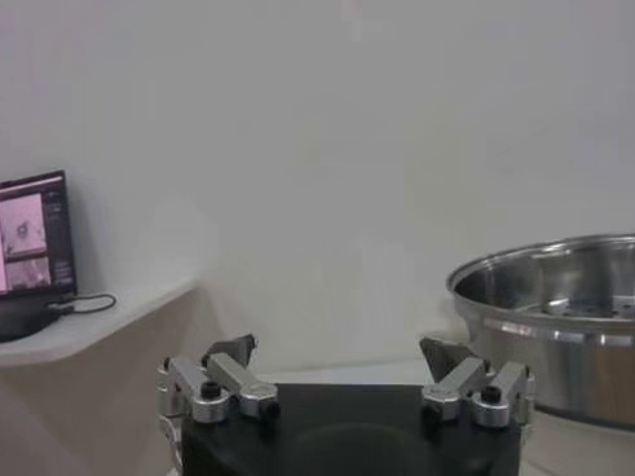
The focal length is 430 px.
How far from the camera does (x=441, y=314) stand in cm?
74.9

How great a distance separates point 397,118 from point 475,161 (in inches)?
5.90

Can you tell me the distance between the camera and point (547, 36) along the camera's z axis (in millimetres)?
660

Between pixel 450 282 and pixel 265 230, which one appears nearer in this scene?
pixel 450 282

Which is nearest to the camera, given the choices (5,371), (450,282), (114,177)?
(450,282)

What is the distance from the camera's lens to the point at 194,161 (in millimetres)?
836

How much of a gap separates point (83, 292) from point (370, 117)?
2.331 feet

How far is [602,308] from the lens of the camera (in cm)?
46.0

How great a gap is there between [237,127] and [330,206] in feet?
0.767

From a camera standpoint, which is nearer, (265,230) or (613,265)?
(613,265)

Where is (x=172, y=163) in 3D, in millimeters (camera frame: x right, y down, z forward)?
(-288, -148, 849)

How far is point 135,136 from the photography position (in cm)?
86.3

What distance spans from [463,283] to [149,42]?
75.5 centimetres

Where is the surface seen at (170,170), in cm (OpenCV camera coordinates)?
(-29.4, -13.5, 85.1)

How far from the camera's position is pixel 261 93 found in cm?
79.0

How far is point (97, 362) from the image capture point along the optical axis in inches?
36.70

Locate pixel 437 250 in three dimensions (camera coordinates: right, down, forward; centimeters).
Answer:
(21.0, 2.1, 74.0)

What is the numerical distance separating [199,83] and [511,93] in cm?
56.1

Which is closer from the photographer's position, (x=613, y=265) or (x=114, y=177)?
(x=613, y=265)

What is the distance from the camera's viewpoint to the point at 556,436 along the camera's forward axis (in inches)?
11.67

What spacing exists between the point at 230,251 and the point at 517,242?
0.522 m

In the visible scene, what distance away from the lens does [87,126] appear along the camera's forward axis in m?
0.888

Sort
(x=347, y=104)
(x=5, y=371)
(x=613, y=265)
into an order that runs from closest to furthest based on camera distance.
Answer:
1. (x=613, y=265)
2. (x=347, y=104)
3. (x=5, y=371)
